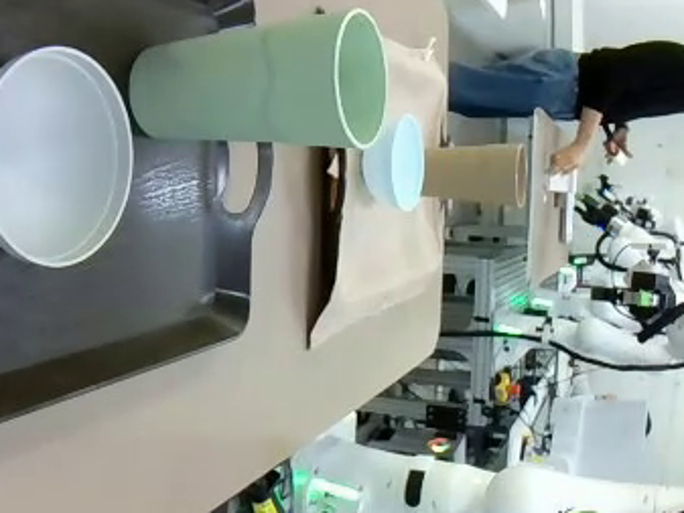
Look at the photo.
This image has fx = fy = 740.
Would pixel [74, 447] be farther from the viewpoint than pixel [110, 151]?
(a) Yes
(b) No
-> a
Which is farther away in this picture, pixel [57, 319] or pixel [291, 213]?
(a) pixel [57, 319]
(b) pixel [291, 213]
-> b
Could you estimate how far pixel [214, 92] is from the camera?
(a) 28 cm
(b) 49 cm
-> b
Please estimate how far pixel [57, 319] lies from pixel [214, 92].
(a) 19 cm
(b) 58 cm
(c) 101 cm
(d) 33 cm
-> a
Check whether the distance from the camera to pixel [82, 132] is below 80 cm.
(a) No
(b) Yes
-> b
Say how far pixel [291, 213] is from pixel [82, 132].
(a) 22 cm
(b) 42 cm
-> b
